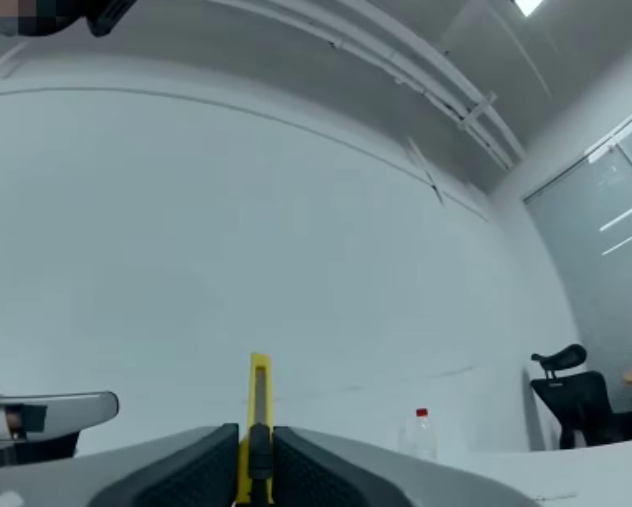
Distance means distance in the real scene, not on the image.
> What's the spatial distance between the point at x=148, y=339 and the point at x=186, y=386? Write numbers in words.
Twelve centimetres
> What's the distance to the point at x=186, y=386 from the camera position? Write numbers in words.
Thirty-nine centimetres
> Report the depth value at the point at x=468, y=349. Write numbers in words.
Ninety-six centimetres
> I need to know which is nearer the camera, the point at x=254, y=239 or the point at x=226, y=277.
The point at x=226, y=277
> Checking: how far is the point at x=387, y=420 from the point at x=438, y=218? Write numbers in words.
One hundred thirteen centimetres
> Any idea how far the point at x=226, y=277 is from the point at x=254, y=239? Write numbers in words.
Fifteen centimetres
